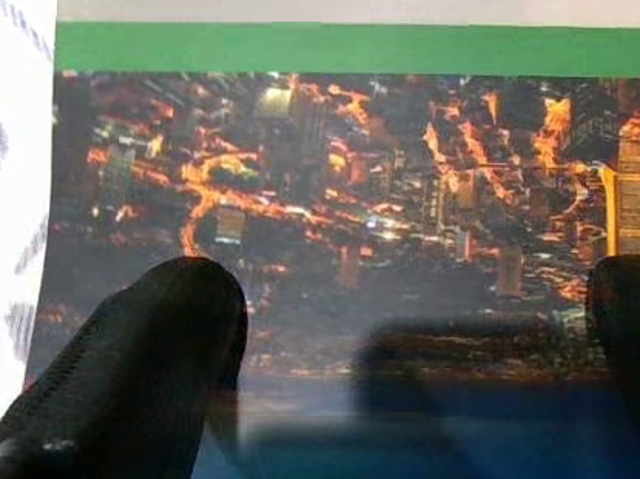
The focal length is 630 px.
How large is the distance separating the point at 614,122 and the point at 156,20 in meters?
0.09

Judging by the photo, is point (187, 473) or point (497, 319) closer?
point (187, 473)

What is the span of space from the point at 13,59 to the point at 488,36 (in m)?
0.10

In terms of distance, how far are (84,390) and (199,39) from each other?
78mm

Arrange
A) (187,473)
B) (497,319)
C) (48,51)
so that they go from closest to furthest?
(187,473) < (497,319) < (48,51)

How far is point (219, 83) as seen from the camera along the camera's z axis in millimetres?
121

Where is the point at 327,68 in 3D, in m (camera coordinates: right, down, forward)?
(0.002, -0.033, 0.120)

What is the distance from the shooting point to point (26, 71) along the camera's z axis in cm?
13.3

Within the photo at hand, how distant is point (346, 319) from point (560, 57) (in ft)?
0.21

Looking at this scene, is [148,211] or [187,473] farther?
[148,211]

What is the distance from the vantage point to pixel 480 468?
0.332 ft

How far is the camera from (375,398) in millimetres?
105

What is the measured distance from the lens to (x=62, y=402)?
65mm

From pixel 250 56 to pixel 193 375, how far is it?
6.5 cm

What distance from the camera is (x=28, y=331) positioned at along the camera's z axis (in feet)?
0.40

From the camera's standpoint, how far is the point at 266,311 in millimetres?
111

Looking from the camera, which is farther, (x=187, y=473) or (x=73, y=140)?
(x=73, y=140)

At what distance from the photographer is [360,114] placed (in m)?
0.12

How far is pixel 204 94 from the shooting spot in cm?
12.1

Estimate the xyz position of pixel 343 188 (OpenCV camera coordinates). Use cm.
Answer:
(0.4, -0.9, 11.5)

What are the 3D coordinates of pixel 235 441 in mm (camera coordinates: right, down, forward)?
(-14, 33, 104)

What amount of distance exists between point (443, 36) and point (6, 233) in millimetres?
95

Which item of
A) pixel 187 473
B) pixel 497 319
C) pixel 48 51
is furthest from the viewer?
pixel 48 51
